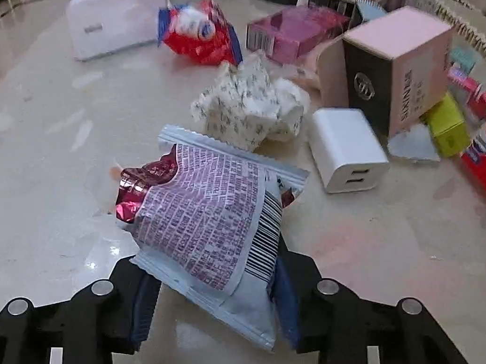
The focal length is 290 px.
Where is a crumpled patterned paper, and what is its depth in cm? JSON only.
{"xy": [246, 104], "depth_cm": 14.6}
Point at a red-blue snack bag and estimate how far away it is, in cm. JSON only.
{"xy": [200, 31], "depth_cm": 22.5}
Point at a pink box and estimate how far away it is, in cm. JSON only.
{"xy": [403, 66], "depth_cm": 13.3}
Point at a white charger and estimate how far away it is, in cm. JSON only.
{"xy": [348, 148], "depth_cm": 14.6}
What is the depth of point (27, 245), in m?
0.13
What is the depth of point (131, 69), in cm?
23.9
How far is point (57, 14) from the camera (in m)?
1.81
